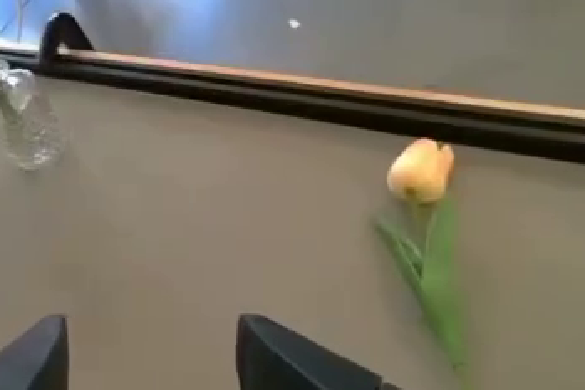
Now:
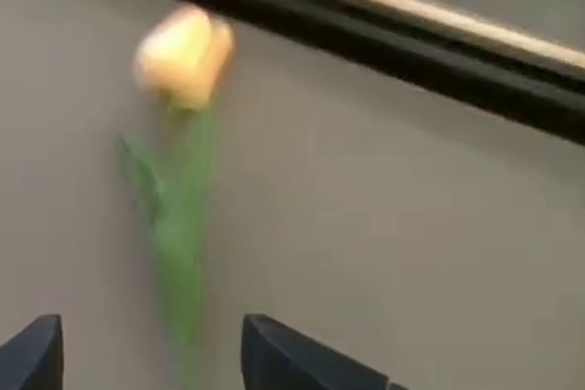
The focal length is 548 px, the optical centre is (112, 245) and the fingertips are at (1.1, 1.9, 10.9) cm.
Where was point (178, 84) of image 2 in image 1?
[418, 183]
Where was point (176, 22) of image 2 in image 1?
[412, 147]
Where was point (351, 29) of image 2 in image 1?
[560, 139]
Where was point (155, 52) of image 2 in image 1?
[398, 166]
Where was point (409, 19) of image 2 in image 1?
out of view
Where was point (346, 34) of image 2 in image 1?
[556, 143]
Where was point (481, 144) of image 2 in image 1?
out of view
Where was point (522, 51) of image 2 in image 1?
out of view
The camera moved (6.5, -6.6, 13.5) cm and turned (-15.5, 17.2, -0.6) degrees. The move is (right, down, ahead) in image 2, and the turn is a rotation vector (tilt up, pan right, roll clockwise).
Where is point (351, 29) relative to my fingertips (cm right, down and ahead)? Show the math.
Match in image 1: (560, 139)
Lens distortion: small
With the camera's turn undone = (560, 139) rotated by (15.5, -17.2, 0.6) degrees = (359, 10)
Parallax in y = 10 - 29 = -19 px
Pixels from centre = 10 - 245 = -235 px
Depth = (focal length * move down - pixels from centre * move ahead) / parallax = (548 * (-6.6) - (-235) * 13.5) / (-19) = (-3616.8 - (-3172.5)) / (-19) = -444.3 / (-19) = 23.4 cm
Right of the camera ≈ 10.3 cm
Down from the camera ≈ -9.4 cm
From the fingertips = (right, down, depth) - fingertips = (10.3, -9.4, 23.4) - (1.1, 1.9, 10.9) = (9.2, -11.3, 12.5) cm
Would the fingertips close on that exact spot? no
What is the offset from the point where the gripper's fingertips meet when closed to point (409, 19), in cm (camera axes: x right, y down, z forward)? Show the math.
Match in image 1: out of view, so can't triangulate
Estimated depth ≈ 23.7 cm
Right of the camera ≈ 13.0 cm
Down from the camera ≈ -9.9 cm
From the fingertips = (right, down, depth) - fingertips = (13.0, -9.9, 23.7) - (1.1, 1.9, 10.9) = (11.9, -11.8, 12.8) cm
Would the fingertips close on that exact spot? no
